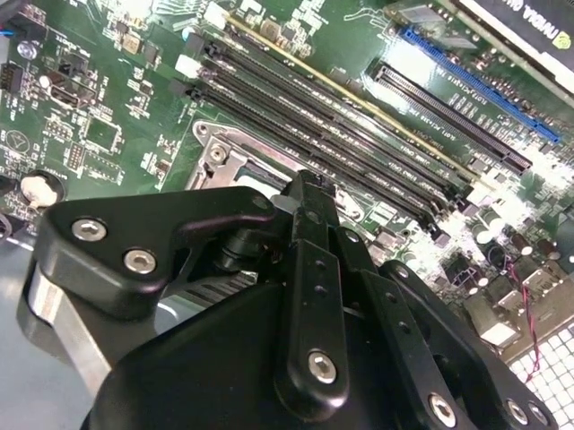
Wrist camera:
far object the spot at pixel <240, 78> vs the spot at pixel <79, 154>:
the spot at pixel <79, 154>
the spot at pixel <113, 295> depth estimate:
0.065 metres
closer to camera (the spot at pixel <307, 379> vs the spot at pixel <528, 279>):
the spot at pixel <307, 379>
